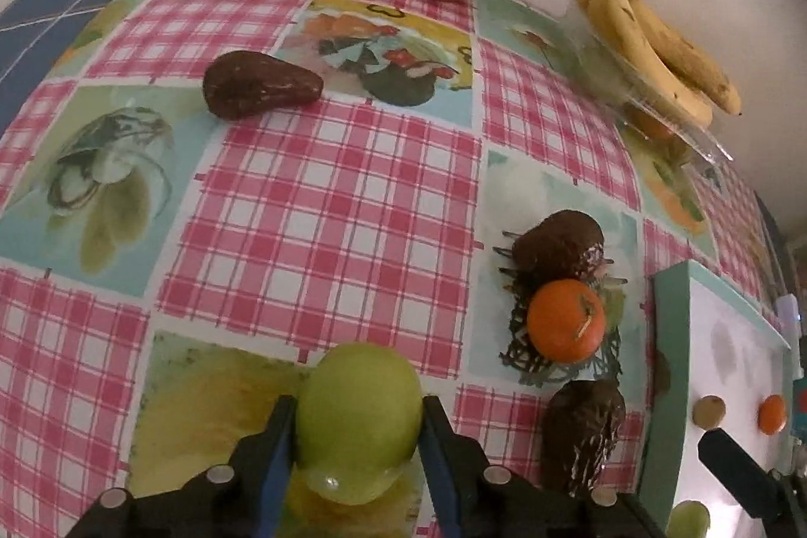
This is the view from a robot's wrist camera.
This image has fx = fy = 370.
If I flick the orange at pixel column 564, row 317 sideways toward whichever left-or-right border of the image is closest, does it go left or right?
right
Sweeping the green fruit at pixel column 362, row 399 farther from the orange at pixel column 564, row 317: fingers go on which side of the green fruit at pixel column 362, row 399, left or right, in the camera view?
right
